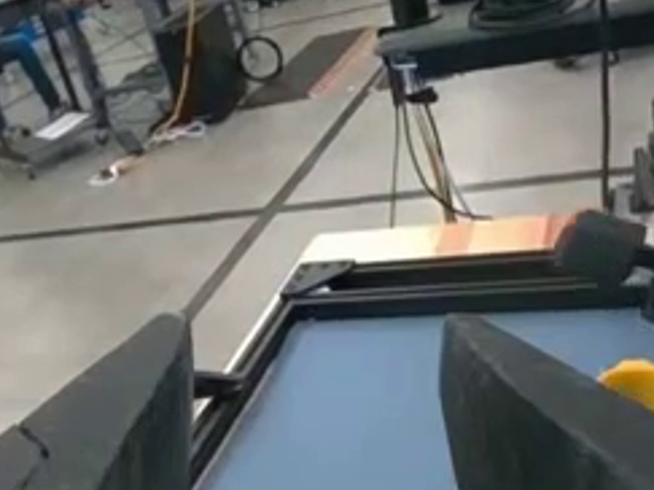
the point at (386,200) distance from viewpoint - 321 centimetres.
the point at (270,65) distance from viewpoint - 526 centimetres.
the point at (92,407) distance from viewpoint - 8 centimetres.
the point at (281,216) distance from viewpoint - 332 centimetres.
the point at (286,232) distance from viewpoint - 318 centimetres.
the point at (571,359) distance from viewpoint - 68 centimetres.
